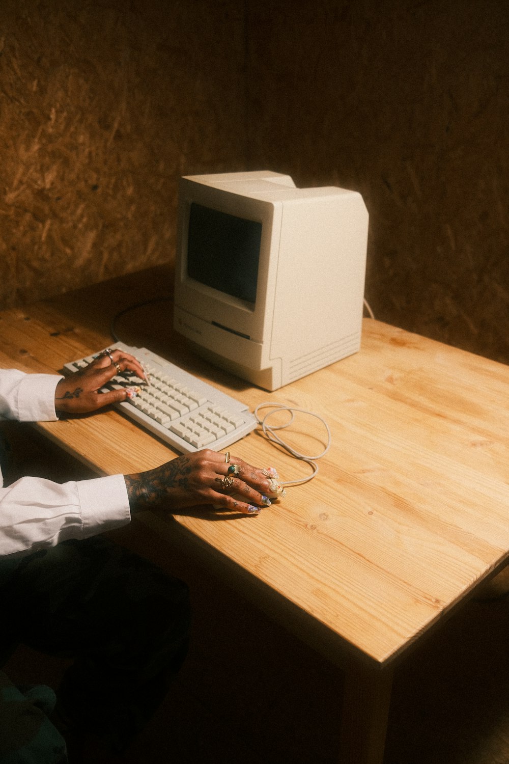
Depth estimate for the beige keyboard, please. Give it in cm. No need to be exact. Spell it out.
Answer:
one hundred forty-seven centimetres
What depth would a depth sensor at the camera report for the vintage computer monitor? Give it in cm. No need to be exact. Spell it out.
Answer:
one hundred forty-seven centimetres
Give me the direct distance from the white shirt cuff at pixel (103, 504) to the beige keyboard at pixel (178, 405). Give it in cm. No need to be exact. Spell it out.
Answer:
twenty-four centimetres
